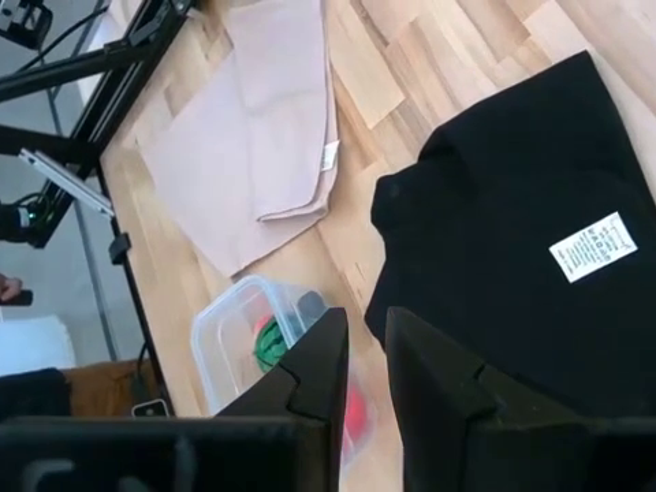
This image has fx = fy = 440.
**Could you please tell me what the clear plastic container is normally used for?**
A container like that is normally used for storing food or small items.

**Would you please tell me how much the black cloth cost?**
I'm sorry, but I can't tell from the photo how much the black cloth cost.

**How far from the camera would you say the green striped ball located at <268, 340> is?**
37.7 centimetres from the camera.

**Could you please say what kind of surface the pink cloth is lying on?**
It's lying on a light wooden tabletop with a pattern of joined strips.

